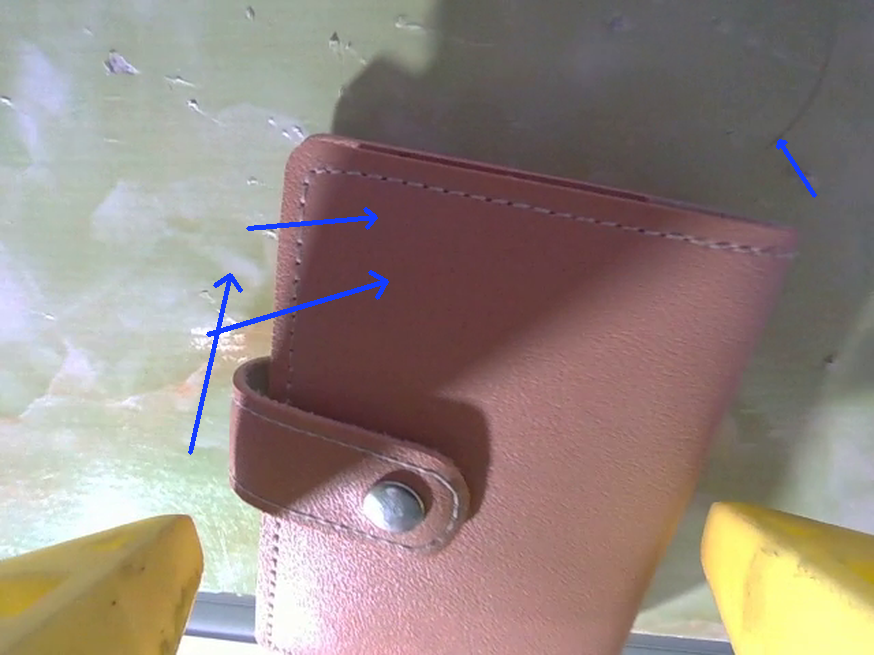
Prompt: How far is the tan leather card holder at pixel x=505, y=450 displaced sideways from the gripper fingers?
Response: Right by 0.8 cm

